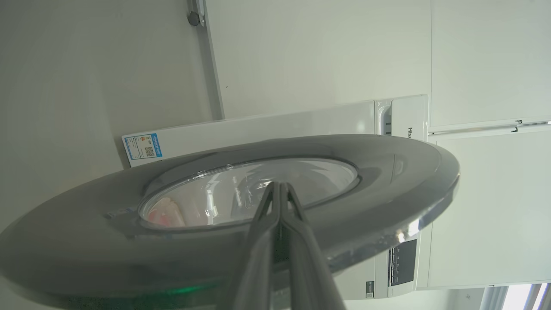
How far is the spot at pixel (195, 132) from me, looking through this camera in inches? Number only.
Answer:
19.6
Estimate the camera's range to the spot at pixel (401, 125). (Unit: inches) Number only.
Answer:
19.3
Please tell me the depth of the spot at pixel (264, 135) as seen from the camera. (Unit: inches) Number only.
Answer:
19.7
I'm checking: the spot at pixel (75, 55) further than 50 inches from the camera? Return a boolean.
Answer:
False
